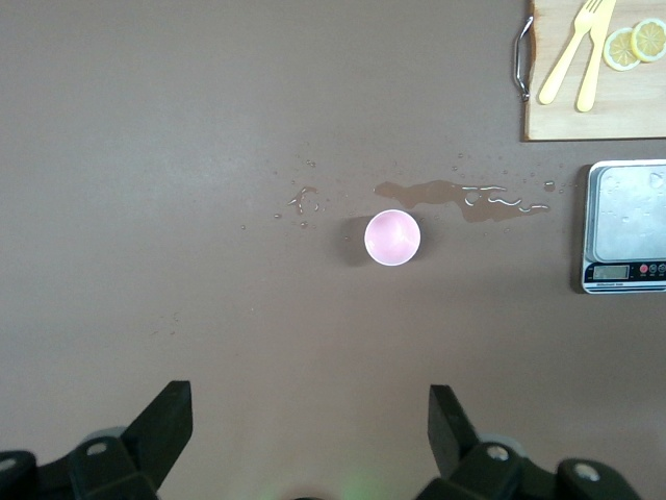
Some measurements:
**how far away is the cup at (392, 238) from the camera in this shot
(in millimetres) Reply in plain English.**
The depth of the cup at (392, 238) is 607 mm.

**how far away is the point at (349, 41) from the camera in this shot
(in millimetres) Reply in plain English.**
The depth of the point at (349, 41) is 592 mm.

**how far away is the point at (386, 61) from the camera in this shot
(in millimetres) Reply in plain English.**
The depth of the point at (386, 61) is 596 mm.

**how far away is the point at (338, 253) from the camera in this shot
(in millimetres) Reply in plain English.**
The depth of the point at (338, 253) is 643 mm.

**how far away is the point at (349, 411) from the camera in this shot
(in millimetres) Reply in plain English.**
The depth of the point at (349, 411) is 685 mm.

